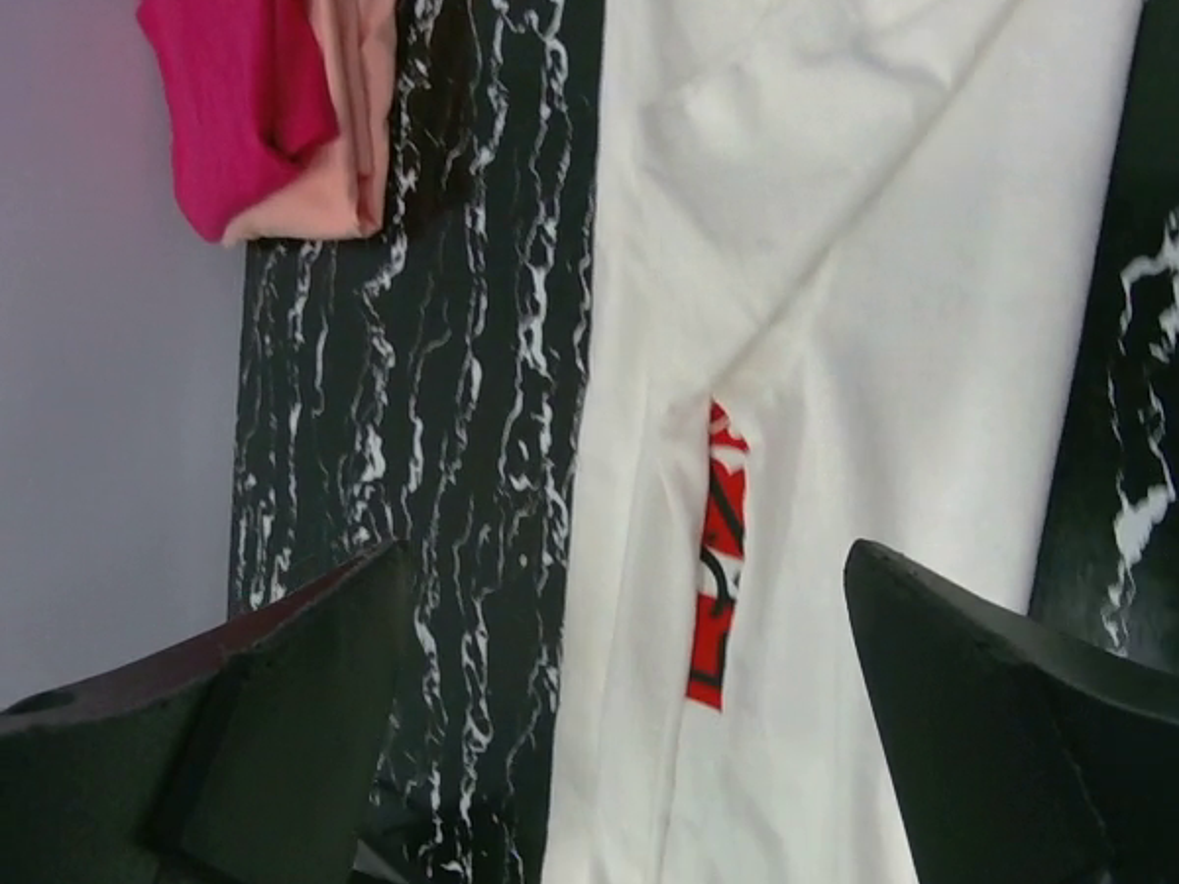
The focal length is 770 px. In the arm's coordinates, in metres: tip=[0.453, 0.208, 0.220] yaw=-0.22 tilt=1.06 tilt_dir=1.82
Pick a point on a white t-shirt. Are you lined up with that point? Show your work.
White t-shirt: pixel (853, 169)
Going straight down, the gripper lands at: (954, 513)
Error right in the image ≈ -0.035 m
Error up in the image ≈ 0.144 m
Image right, in the arm's axes = (cos(yaw), sin(yaw)) = (cos(-0.22), sin(-0.22)) = (0.976, -0.218)
Image up, in the arm's axes = (-sin(yaw), cos(yaw)) = (0.218, 0.976)
Move = error right × image right + error up × image up = -0.035 × (0.976, -0.218) + 0.144 × (0.218, 0.976) = (-0.003, 0.148) m
Target = tip + move = (0.453, 0.208) + (-0.003, 0.148) = (0.450, 0.356) m
Length of the move = √((-0.003)² + 0.148²) = 0.148 m
Lined up (within 0.02 m)? 0.148 ≥ 0.02, so no
